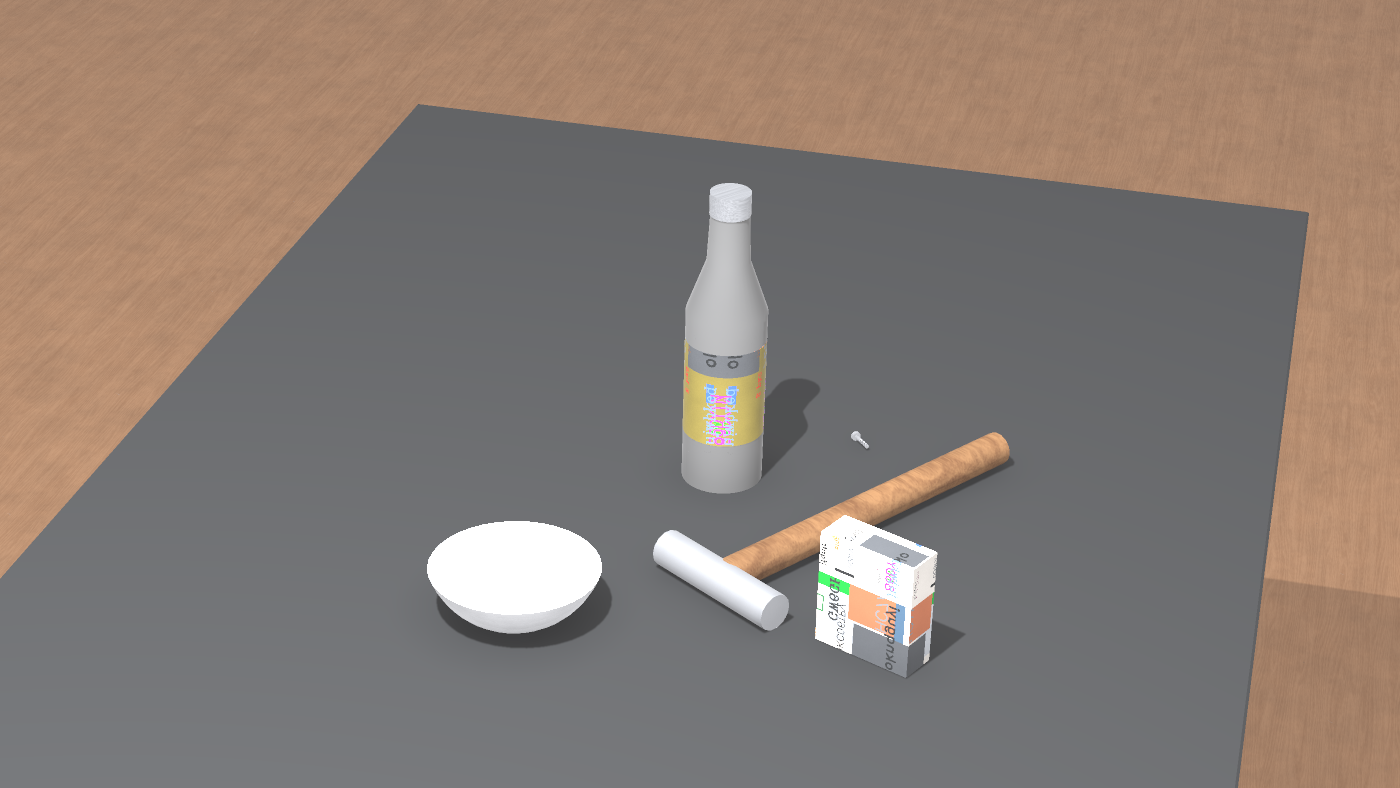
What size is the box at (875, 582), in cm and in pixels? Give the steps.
Actual size ~ 9.2 cm
Endpoints: (870, 661), (880, 529)
Size in the image = sqrt((880 - 870)**2 + (661 - 529)**2) = 132 px
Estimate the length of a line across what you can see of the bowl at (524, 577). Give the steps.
Actual size ~ 11.6 cm
Endpoints: (429, 577), (599, 577)
Size in the image = 599 - 429 = 170 px
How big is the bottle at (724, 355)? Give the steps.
Actual size ~ 23.7 cm
Endpoints: (721, 493), (730, 183)
Size in the image = sqrt((730 - 721)**2 + (493 - 183)**2) = 310 px
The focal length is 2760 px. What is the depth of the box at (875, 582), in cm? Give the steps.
Distance = focal length * actual size / size in the image = 2760 * 9.2 / 132 = 192.4 cm
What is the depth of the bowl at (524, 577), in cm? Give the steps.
Distance = focal length * actual size / size in the image = 2760 * 11.6 / 170 = 188.3 cm
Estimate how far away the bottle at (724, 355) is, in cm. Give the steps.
Distance = focal length * actual size / size in the image = 2760 * 23.7 / 310 = 211.0 cm
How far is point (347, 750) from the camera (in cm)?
174.7
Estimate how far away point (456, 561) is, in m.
1.905
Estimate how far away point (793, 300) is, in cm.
232.0
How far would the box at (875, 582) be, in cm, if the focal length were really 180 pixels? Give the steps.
Distance = focal length * actual size / size in the image = 180 * 9.2 / 132 = 12.5 cm
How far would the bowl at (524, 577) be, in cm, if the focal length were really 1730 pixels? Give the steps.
Distance = focal length * actual size / size in the image = 1730 * 11.6 / 170 = 118.0 cm
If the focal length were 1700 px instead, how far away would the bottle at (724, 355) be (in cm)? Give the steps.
Distance = focal length * actual size / size in the image = 1700 * 23.7 / 310 = 130.0 cm
